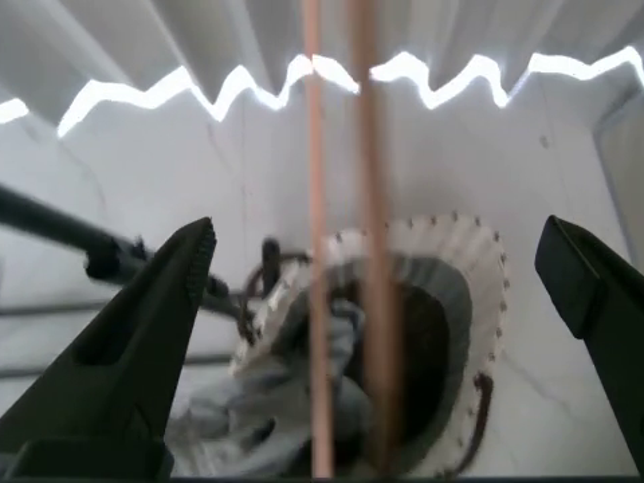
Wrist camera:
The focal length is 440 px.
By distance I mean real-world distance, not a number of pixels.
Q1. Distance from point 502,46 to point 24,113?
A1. Looks like 127.0 cm.

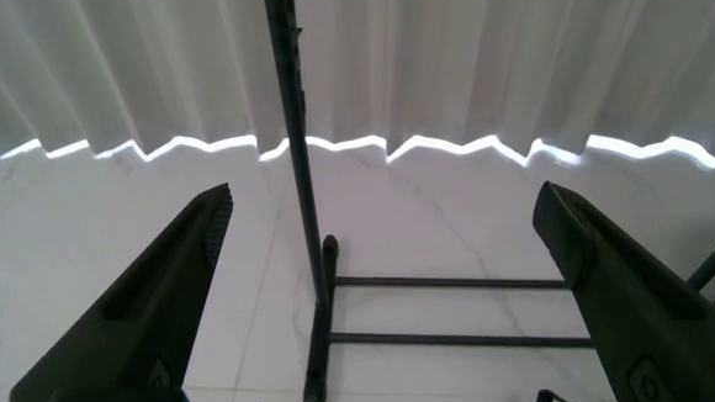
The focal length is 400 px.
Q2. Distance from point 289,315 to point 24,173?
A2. Looks like 106.1 cm.

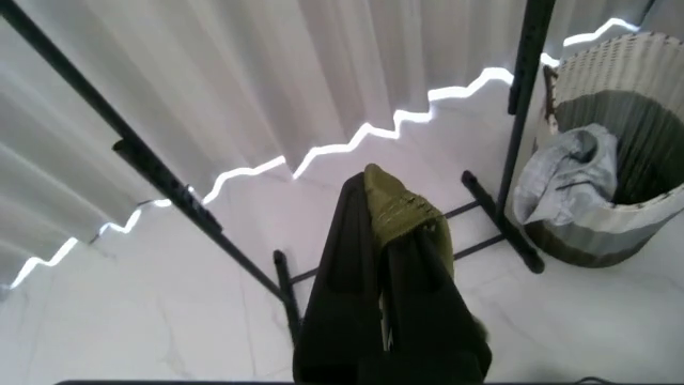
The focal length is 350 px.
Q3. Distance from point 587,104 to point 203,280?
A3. Looks like 135.6 cm.

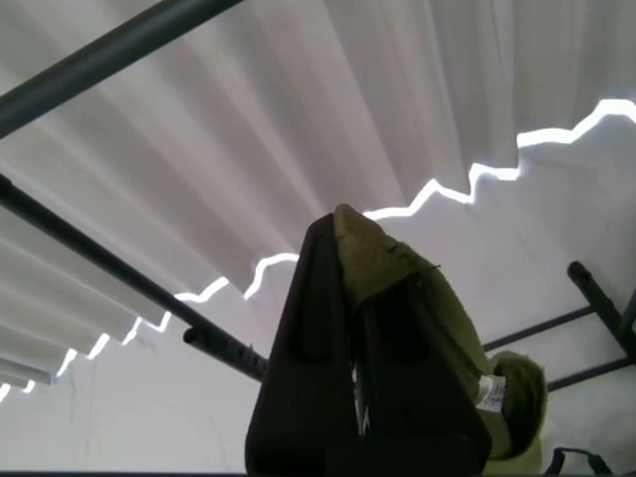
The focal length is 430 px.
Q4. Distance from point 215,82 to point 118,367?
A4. Looks like 118.4 cm.

